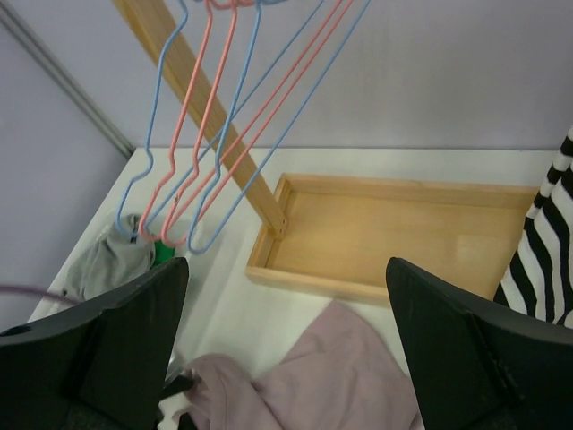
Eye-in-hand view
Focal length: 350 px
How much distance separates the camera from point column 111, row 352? Roughly 8.6 cm from the viewpoint.
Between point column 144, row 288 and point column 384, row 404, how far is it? Roughly 51.3 cm in a straight line.
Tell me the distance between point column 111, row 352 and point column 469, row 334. Just about 8.7 cm.
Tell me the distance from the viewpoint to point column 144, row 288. 10.6 cm, roughly.
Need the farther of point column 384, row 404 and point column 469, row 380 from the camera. I think point column 384, row 404.
